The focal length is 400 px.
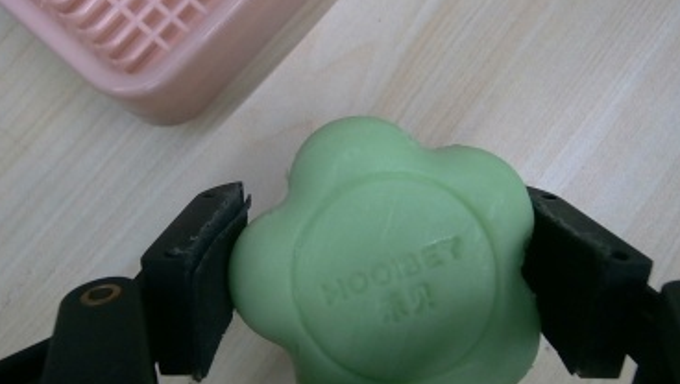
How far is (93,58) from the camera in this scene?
132 mm

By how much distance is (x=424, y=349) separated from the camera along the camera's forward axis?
0.249 feet

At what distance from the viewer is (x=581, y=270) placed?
73 millimetres

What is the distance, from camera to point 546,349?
0.523 ft

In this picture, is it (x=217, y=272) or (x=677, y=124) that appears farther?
(x=677, y=124)

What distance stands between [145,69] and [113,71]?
10 millimetres

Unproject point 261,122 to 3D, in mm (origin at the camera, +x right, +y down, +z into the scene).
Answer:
(-32, -28, 162)

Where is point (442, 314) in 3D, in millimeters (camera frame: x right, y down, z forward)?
(19, 23, 75)

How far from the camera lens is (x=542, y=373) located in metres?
0.159

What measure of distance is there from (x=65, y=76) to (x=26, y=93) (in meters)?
0.017

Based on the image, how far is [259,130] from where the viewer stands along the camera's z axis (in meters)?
0.162

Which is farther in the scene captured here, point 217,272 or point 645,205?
point 645,205

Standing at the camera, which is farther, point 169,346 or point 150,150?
point 150,150

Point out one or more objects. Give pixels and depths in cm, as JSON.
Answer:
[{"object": "soap dish", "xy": [156, 26], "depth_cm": 15.0}, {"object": "green soap", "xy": [387, 283], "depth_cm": 7.5}]

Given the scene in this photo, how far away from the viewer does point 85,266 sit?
6.14 inches

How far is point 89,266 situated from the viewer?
0.156 meters

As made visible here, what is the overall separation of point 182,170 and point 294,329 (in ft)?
0.346

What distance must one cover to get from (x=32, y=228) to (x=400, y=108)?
15.4 centimetres
